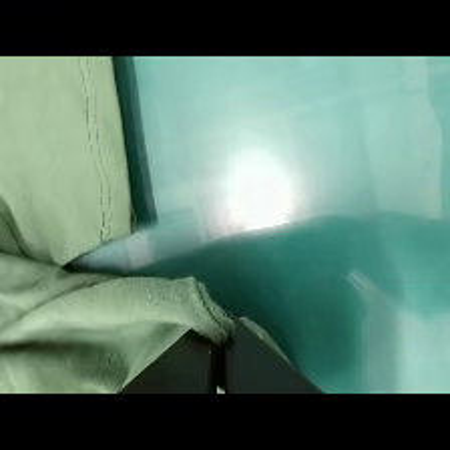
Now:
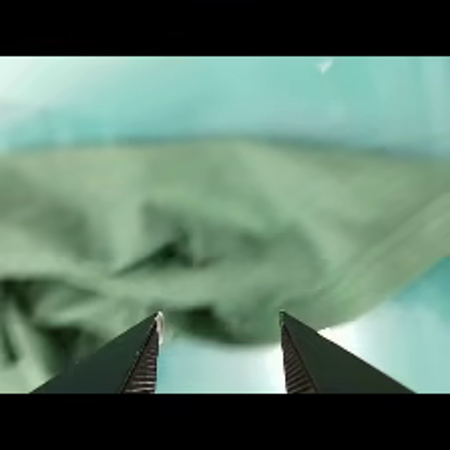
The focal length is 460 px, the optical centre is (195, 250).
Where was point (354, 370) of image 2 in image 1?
on the gripper
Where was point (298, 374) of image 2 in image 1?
on the gripper
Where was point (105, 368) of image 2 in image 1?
on the gripper
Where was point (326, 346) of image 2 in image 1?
on the gripper
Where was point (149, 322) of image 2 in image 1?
on the gripper
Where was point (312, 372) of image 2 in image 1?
on the gripper
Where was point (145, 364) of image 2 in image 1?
on the gripper
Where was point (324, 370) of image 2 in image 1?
on the gripper
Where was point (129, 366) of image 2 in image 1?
on the gripper
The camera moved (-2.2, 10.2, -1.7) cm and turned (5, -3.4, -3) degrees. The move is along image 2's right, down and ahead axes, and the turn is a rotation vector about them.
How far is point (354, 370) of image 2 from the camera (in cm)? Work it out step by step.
In image 1: it moves with the camera, so can't triangulate
Depth ≈ 13.8 cm
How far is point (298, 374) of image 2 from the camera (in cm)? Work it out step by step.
In image 1: it moves with the camera, so can't triangulate
Depth ≈ 16.6 cm
